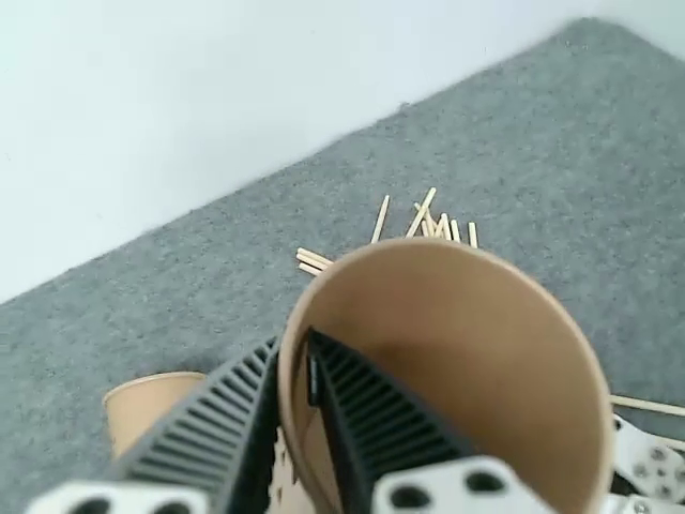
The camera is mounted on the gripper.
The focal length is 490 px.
Query: camera to the spot at x=256, y=328 longer than camera to the spot at x=271, y=125?
Result: Nope
Query: Say the depth of the spot at x=225, y=179.
Result: 38.3 centimetres
Query: Does the spot at x=356, y=202 lie beyond 90 centimetres of the camera?
Result: Nope
Query: Can you tell how far the spot at x=23, y=58 is from the camera?
Result: 36.7 centimetres
Query: Please verify whether the lens is less than 90 centimetres from the spot at x=37, y=154.
Result: Yep
Query: What is the distance between the camera and the spot at x=628, y=289?
Result: 34.6 centimetres
Query: Calculate the distance from the spot at x=225, y=179 to the spot at x=256, y=328.
Result: 12.4 centimetres
